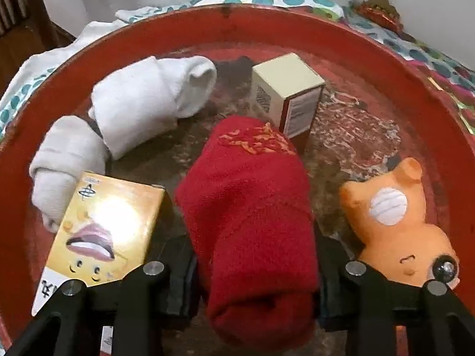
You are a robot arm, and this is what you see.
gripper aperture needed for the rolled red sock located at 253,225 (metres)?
Looks like 0.038 metres.

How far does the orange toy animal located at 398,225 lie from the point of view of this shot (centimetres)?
Estimated at 11.5 centimetres.

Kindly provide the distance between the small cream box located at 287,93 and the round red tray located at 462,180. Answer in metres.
Somewhere around 0.136 metres.

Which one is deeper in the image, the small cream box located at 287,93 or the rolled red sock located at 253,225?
The small cream box is the farther one.

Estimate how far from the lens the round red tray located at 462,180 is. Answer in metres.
I'd say 0.150 metres.

